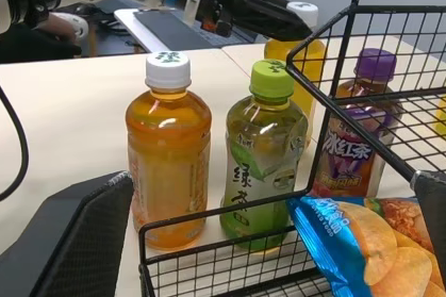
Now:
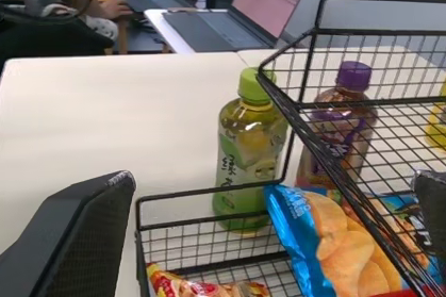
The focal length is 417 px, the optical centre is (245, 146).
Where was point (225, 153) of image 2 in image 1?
[237, 162]
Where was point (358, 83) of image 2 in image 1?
[381, 73]
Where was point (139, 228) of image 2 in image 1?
[145, 261]
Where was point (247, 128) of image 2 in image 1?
[262, 131]
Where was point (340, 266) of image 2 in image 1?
[396, 292]
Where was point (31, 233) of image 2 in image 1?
on the gripper
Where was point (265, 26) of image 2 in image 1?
hidden
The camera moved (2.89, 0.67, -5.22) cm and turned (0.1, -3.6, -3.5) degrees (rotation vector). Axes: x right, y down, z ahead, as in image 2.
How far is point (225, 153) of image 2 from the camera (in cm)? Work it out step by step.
In image 1: (237, 162)
Lens distortion: small
Without the rotation = (237, 162) rotated by (-0.1, 3.6, 3.5) degrees = (262, 163)
Parallax in x = 262 − 225 = 37 px
Pixels from centre = 262 − 245 = 17 px
Depth = (focal length × move right − pixels from centre × move ahead) ÷ parallax = (417 × 2.89 − 17 × (-5.22)) ÷ 37 = (1205.13 − (-88.74)) ÷ 37 = 1293.87 ÷ 37 = 35.0 cm
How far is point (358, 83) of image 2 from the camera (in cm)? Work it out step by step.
In image 1: (381, 73)
Lens distortion: small
Without the rotation = (381, 73) rotated by (-0.1, 3.6, 3.5) degrees = (415, 82)
Parallax in x = 415 − 358 = 57 px
Pixels from centre = 415 − 245 = 170 px
Depth = (focal length × move right − pixels from centre × move ahead) ÷ parallax = (417 × 2.89 − 170 × (-5.22)) ÷ 57 = (1205.13 − (-887.4)) ÷ 57 = 2092.53 ÷ 57 = 36.7 cm
